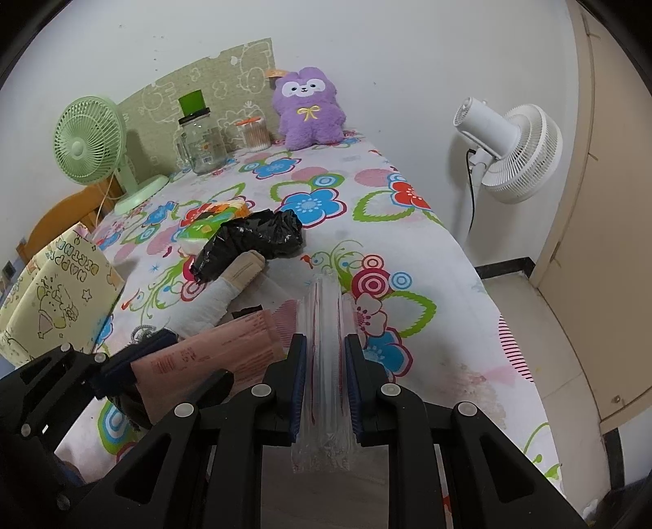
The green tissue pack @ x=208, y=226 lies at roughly 223 mm from the camera.
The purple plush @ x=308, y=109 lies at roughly 400 mm from the camera.
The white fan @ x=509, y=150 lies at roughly 396 mm from the camera.
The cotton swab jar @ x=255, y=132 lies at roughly 463 mm from the camera.
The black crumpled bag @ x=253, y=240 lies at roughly 193 mm from the camera.
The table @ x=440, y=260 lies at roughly 178 mm from the camera.
